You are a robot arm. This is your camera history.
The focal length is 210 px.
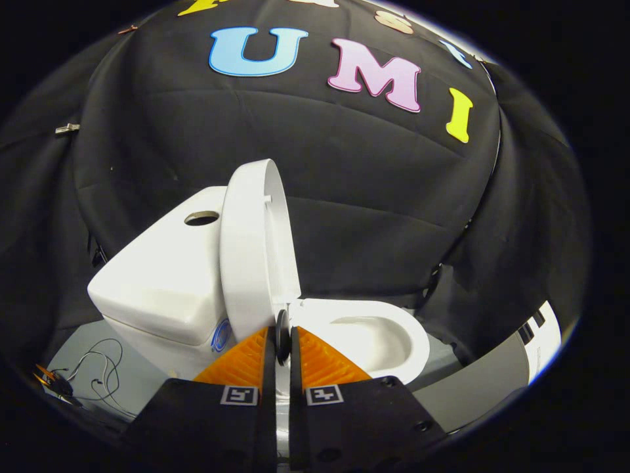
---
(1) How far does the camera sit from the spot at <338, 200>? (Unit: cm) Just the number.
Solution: 81.2
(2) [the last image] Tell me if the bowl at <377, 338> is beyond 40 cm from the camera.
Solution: Yep.
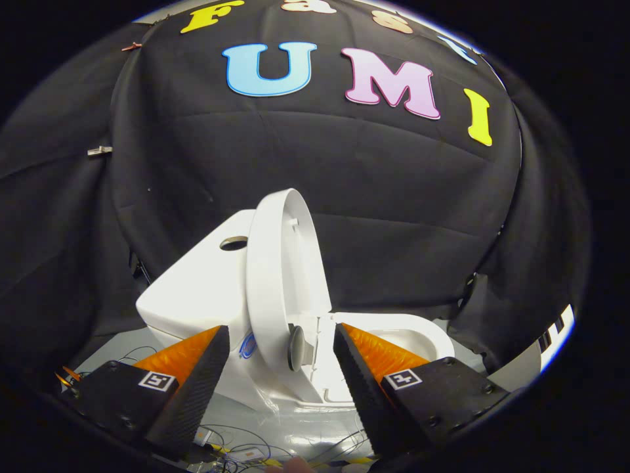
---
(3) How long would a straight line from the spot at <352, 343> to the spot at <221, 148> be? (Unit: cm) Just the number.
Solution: 80.1
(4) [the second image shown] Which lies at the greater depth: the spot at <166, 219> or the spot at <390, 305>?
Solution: spot at <390, 305>
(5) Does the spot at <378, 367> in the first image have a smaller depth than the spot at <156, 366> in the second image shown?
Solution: Nope.
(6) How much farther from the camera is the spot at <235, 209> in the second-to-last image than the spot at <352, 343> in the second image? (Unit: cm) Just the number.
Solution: 3.4
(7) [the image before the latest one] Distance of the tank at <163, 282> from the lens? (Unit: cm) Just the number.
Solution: 14.6
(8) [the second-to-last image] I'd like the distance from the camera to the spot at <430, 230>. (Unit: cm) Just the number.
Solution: 95.2
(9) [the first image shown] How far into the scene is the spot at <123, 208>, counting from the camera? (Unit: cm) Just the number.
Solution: 64.9
